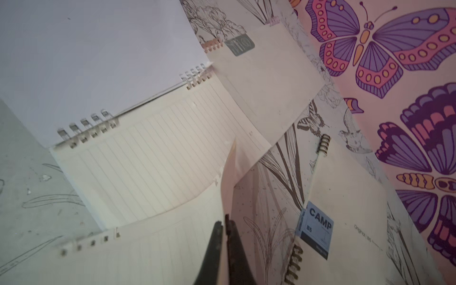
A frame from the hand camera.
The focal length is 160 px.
The vertical direction in the picture that takes the lined page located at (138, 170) to the CAMP notebook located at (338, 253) is down.
To place the lined page at the CAMP notebook, the robot would have to move it horizontally to the right in the image.
